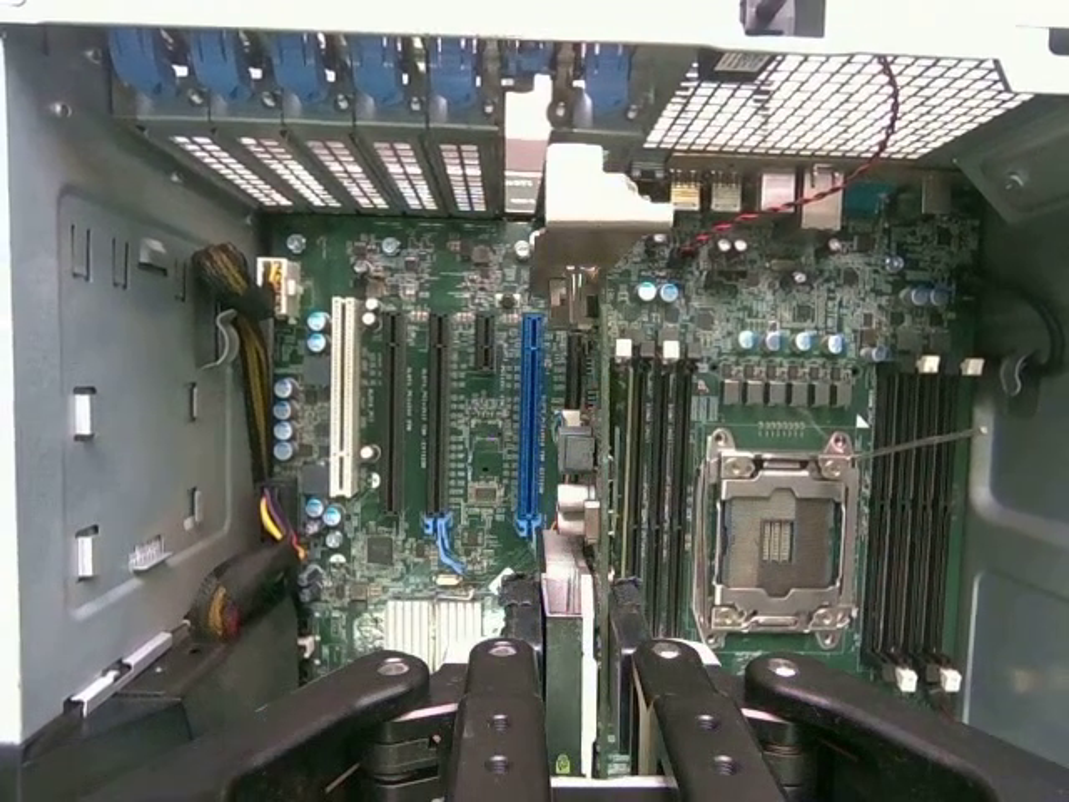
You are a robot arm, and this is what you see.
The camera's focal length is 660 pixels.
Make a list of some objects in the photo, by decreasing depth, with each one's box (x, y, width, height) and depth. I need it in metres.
1. green computer motherboard: [271, 184, 708, 496], 0.299 m
2. black cable bundle: [969, 274, 98, 105], 0.263 m
3. black cable bundle: [192, 244, 80, 241], 0.223 m

